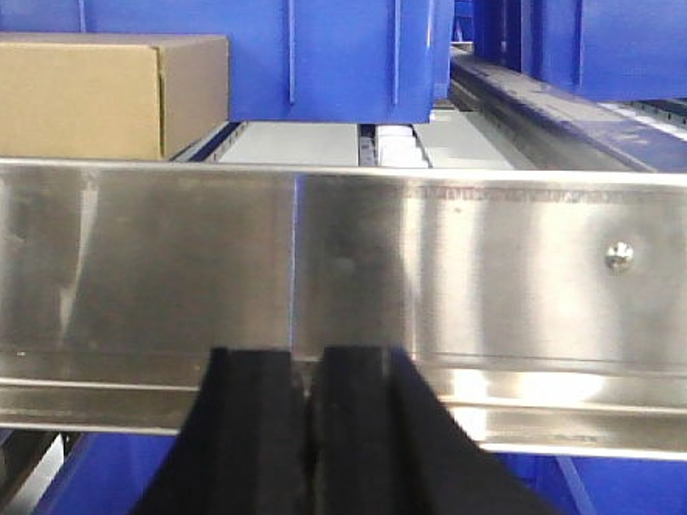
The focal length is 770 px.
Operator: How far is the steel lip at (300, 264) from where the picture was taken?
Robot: 10.0 in
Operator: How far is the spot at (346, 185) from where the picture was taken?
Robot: 9.6 in
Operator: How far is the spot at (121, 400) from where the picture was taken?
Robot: 10.7 in
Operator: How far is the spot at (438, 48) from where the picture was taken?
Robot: 17.7 in
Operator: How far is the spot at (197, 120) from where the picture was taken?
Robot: 15.0 in
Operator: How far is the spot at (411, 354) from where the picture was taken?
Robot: 10.2 in
